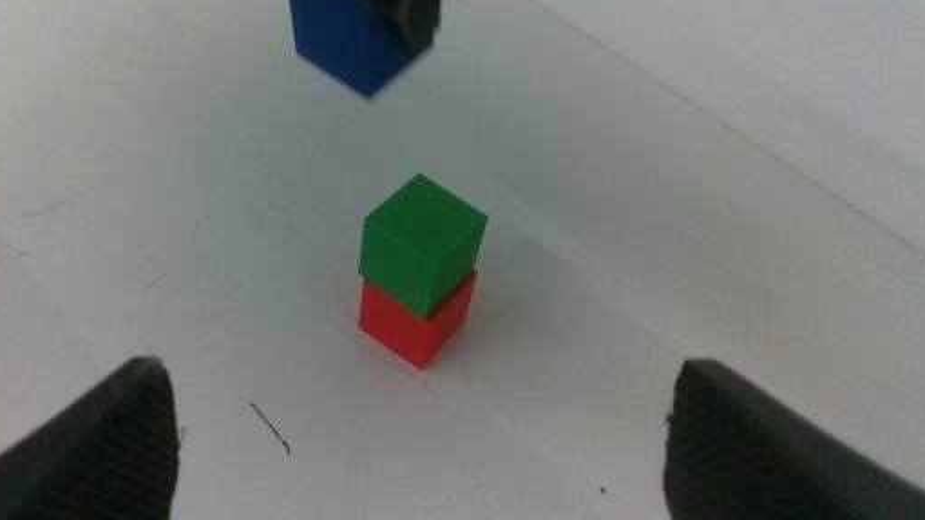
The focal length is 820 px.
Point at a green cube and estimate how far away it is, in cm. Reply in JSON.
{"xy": [426, 227], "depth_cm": 44.6}
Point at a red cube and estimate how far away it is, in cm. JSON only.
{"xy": [413, 336], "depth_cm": 48.1}
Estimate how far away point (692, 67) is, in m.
0.706
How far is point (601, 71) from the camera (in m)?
0.733
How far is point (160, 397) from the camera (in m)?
0.106
